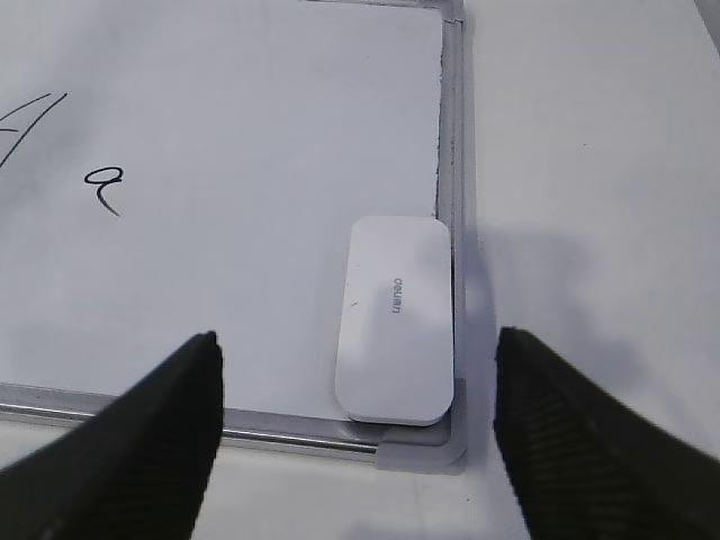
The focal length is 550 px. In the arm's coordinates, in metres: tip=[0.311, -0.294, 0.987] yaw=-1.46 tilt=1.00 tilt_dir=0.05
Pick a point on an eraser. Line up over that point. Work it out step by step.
Eraser: at (396, 321)
Where the gripper would land: (318, 506)
Error right in the image ≈ 0.039 m
Error up in the image ≈ 0.086 m
Image right, in the arm's axes = (cos(yaw), sin(yaw)) = (cos(-1.46), sin(-1.46)) = (0.111, -0.994)
Image up, in the arm's axes = (-sin(yaw), cos(yaw)) = (0.994, 0.111)
Move = error right * image right + error up * image up = 0.039 * (0.111, -0.994) + 0.086 * (0.994, 0.111) = (0.090, -0.029) m
New position = tip + move = (0.311, -0.294) + (0.090, -0.029) = (0.401, -0.323) m
Length of the move = sqrt(0.090^2 + (-0.029)^2) = 0.095 m
Lined up to begin with (within 0.02 m)? 0.095 >= 0.02, so no
